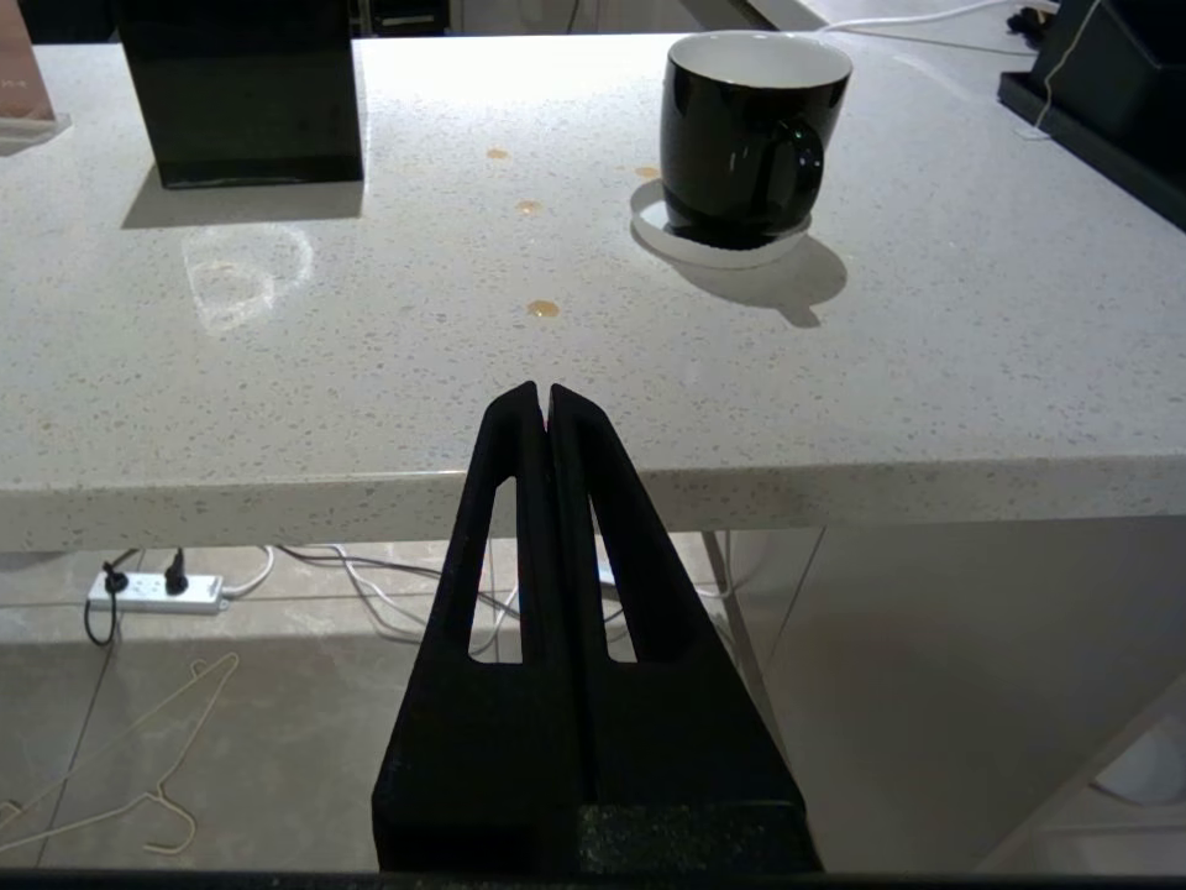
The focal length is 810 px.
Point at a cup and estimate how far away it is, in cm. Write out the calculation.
Location: (755, 82)
Opposite edges: (661, 130), (824, 147)
Span in pixels = sqrt((824 - 661)**2 + (147 - 130)**2) = 164 px
True span ~ 8.4 cm
Depth = focal length * true span / span in pixels = 810 * 8.4 / 164 = 41.5 cm
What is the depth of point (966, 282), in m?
0.44
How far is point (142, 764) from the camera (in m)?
1.14
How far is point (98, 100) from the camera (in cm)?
65.0
